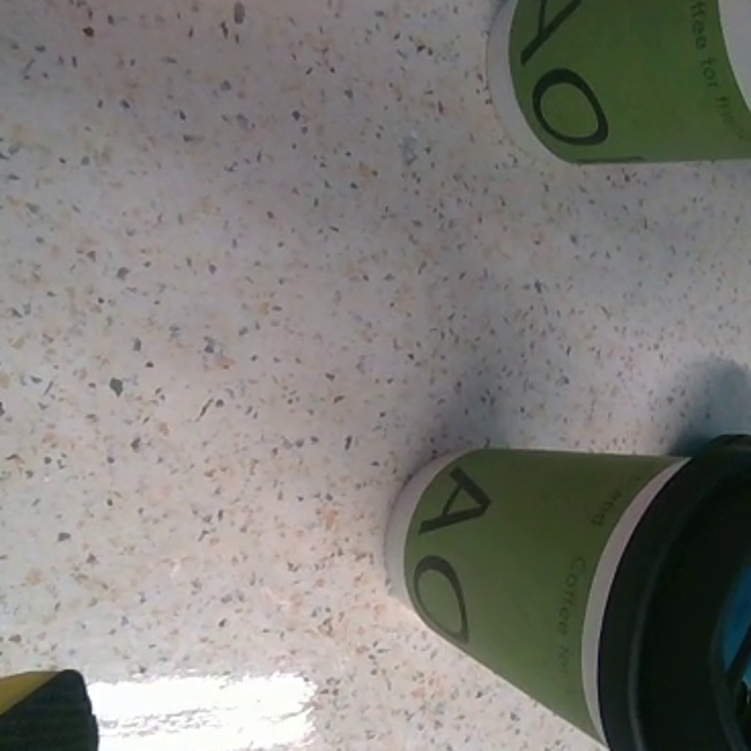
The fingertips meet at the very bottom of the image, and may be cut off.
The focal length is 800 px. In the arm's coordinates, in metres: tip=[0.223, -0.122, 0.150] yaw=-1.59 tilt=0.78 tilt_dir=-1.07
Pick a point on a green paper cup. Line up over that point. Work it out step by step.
Green paper cup: at (641, 52)
Where the gripper would land: (84, 508)
Gap right in the picture: about 0.130 m
Gap up in the picture: about 0.121 m
Picture right, in the arm's axes = (cos(yaw), sin(yaw)) = (cos(-1.59), sin(-1.59)) = (-0.019, -1.000)
Picture up, in the arm's axes = (-sin(yaw), cos(yaw)) = (1.000, -0.019)
Move = gap right * picture right + gap up * picture up = 0.130 * (-0.019, -1.000) + 0.121 * (1.000, -0.019) = (0.119, -0.132) m
New position = tip + move = (0.223, -0.122) + (0.119, -0.132) = (0.342, -0.254) m
Distance to move = sqrt(0.119^2 + (-0.132)^2) = 0.178 m
Already lined up (within 0.02 m)? 0.178 >= 0.02, so no
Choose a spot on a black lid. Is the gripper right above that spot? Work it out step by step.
Black lid: at (694, 698)
Where the gripper would land: (84, 508)
Gap right in the picture: about 0.086 m
Gap up in the picture: about -0.032 m
Picture right, in the arm's axes = (cos(yaw), sin(yaw)) = (cos(-1.59), sin(-1.59)) = (-0.019, -1.000)
Picture up, in the arm's axes = (-sin(yaw), cos(yaw)) = (1.000, -0.019)
Move = gap right * picture right + gap up * picture up = 0.086 * (-0.019, -1.000) + (-0.032) * (1.000, -0.019) = (-0.034, -0.085) m
New position = tip + move = (0.223, -0.122) + (-0.034, -0.085) = (0.189, -0.207) m
Distance to move = sqrt((-0.034)^2 + (-0.085)^2) = 0.092 m
Lined up (within 0.02 m)? 0.092 >= 0.02, so no
